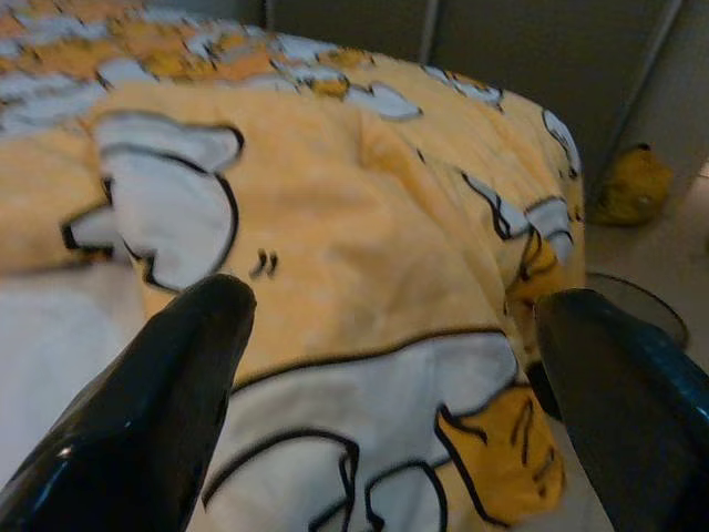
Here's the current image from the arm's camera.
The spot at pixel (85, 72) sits 55.9cm from the camera.
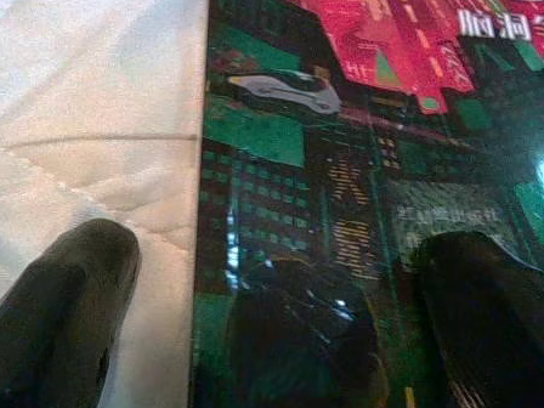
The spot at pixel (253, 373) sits 9.0cm from the camera.
